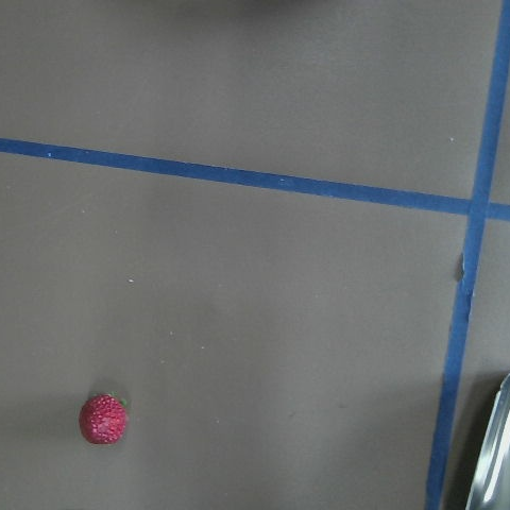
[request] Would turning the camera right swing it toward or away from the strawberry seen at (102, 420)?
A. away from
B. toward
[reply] A
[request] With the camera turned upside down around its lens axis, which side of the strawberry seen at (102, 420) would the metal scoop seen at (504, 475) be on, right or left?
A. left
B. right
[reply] A
